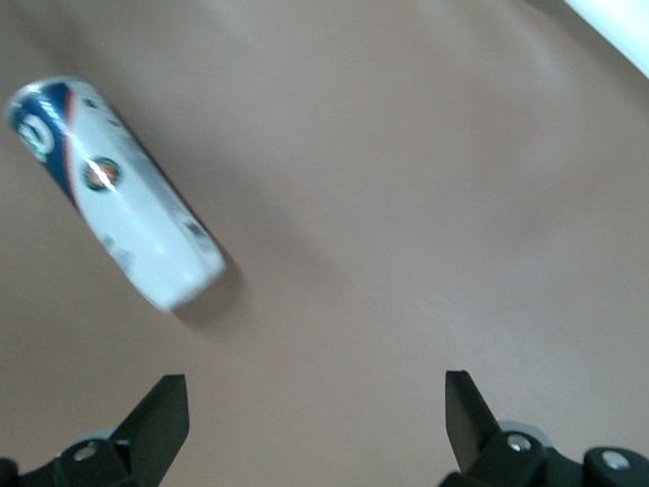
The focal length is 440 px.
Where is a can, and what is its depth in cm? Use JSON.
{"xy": [65, 121], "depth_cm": 35.1}
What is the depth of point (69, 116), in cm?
35.4
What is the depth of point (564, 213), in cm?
42.7
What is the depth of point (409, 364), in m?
0.42
